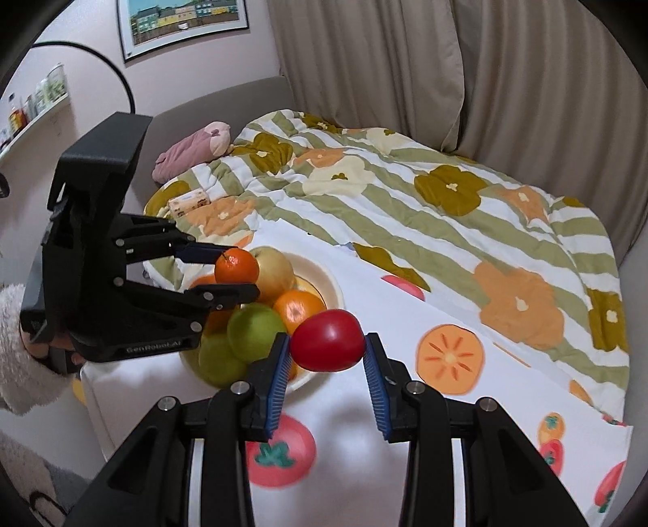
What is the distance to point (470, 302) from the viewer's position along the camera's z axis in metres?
0.465

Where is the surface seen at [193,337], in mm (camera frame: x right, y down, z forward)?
(-72, 33, 121)

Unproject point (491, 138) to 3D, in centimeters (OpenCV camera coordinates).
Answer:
(74.1, -61.8, 78.8)

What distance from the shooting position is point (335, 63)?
3.231ft

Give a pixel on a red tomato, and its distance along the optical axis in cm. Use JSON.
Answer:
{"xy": [328, 340], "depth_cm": 10.8}

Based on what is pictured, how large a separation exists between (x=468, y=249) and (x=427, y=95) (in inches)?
28.30

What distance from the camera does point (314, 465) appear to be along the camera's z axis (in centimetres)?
18.0

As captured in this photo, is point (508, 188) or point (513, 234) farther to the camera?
point (508, 188)

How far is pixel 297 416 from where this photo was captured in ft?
0.702

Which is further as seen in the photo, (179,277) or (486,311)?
(179,277)

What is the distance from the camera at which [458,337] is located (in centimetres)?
24.8

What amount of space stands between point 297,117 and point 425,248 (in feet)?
3.407

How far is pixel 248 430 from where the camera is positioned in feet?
0.212

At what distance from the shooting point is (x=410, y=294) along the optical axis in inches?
11.76

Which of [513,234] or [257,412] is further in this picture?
[513,234]

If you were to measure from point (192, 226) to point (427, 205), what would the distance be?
76.3 centimetres

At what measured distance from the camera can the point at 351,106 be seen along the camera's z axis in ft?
3.845

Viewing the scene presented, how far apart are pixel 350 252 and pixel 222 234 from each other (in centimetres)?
40.7

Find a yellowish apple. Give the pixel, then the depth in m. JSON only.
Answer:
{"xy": [275, 271], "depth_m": 0.266}

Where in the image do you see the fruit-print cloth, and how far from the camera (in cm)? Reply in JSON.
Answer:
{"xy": [499, 382], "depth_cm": 20.3}
